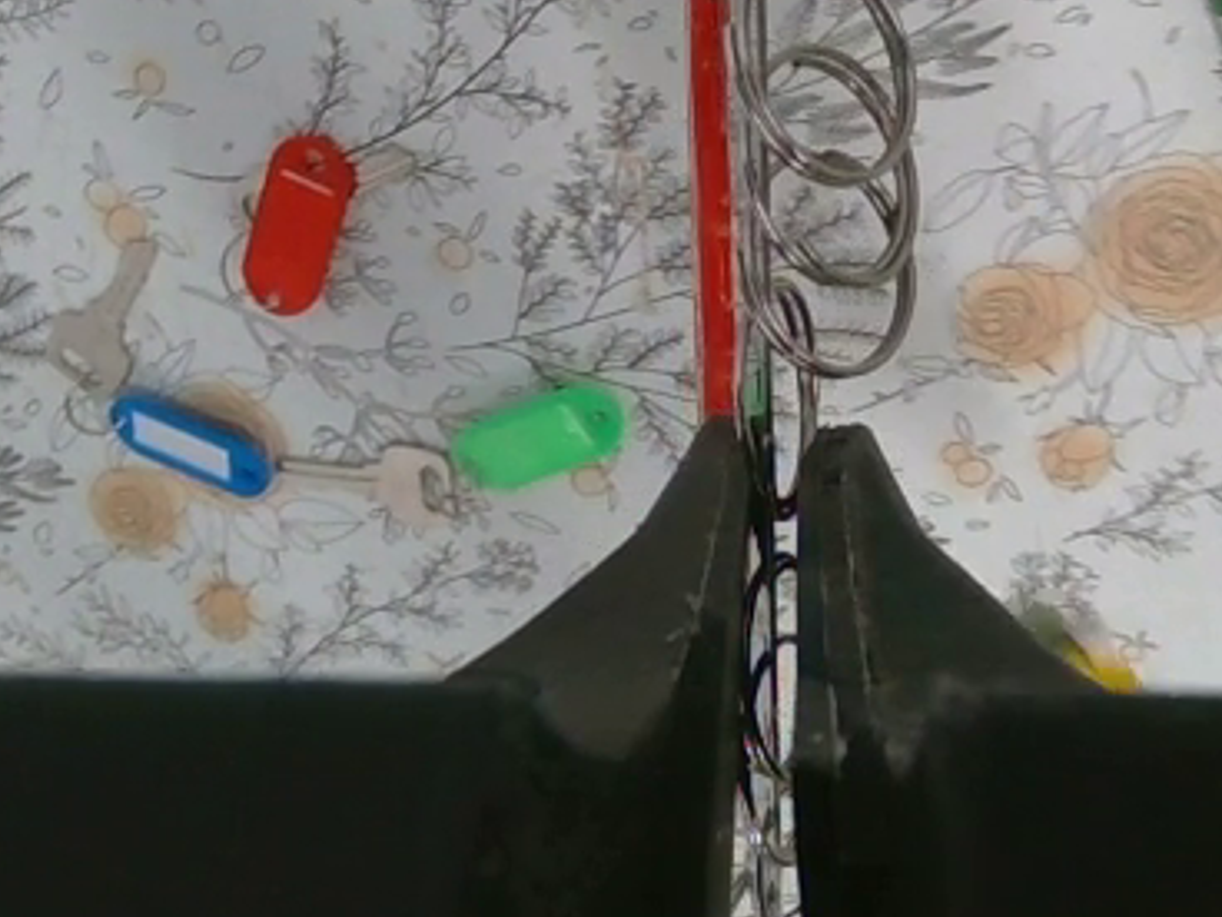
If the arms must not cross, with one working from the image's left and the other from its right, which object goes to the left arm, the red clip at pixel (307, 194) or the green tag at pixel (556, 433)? The red clip.
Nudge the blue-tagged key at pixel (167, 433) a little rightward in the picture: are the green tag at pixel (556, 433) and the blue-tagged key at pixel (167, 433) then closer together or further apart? Closer together.
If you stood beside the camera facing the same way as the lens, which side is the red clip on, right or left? Left.
